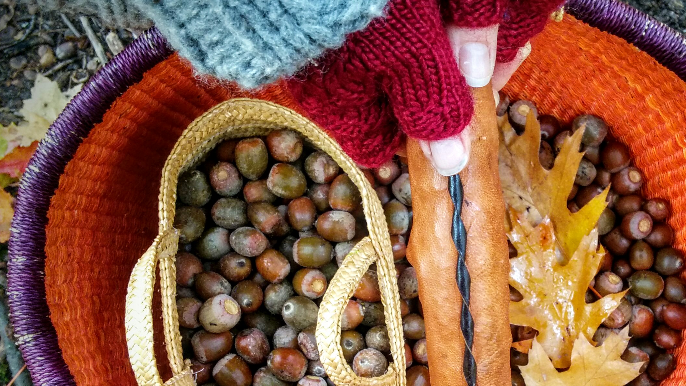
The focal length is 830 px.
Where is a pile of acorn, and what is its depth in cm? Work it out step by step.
Position in the image: (293, 258)
Opposite edges: (179, 322), (681, 262)
Span in the image = √((681 - 179)² + (322 - 262)²) = 506 px
Real span ≈ 27.6 cm
Distance from the camera = focal length × real span / span in the image = 830 × 27.6 / 506 = 45.3 cm
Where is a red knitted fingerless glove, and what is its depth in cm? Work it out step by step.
Position in the image: (390, 79)
Opposite edges: (339, 142), (439, 9)
Span in the image = √((439 - 339)² + (142 - 9)²) = 166 px
Real span ≈ 6.1 cm
Distance from the camera = focal length × real span / span in the image = 830 × 6.1 / 166 = 30.5 cm
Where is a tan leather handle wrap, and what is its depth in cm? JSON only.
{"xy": [446, 298], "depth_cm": 31.4}
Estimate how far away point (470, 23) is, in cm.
32.0
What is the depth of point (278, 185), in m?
0.45
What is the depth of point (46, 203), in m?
0.40
